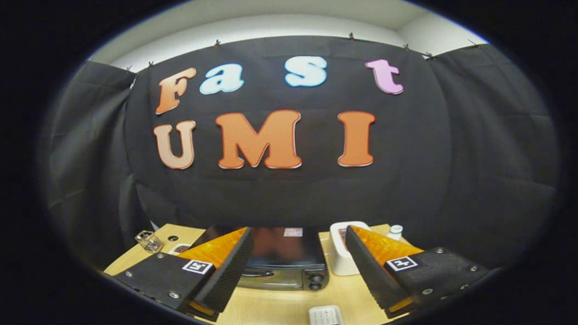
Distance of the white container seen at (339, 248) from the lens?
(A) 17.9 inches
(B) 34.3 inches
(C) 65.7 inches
A

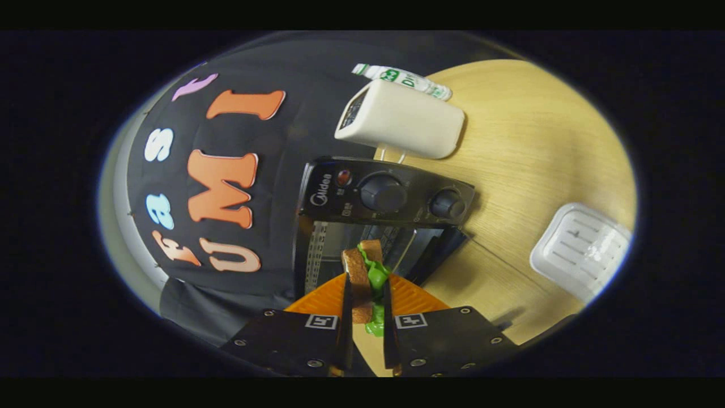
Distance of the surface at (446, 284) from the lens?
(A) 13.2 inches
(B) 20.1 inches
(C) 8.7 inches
C

